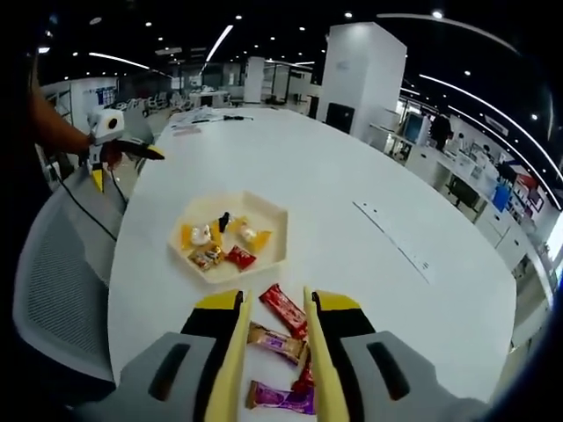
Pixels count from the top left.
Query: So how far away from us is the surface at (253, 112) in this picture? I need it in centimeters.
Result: Depth: 145.5 cm.
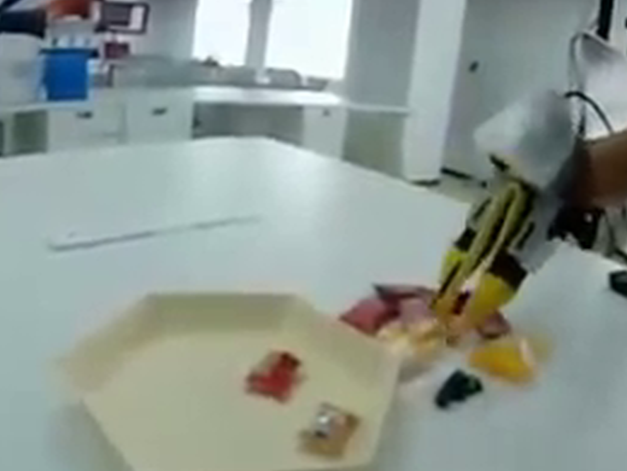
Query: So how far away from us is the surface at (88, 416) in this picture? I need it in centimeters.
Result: Depth: 28.3 cm.
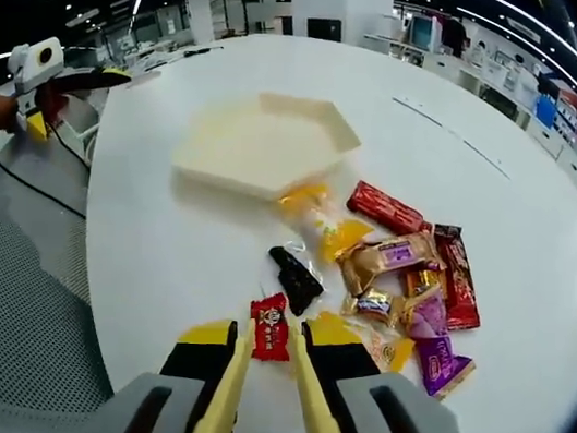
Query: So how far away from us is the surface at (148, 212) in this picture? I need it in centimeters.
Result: Depth: 21.1 cm.
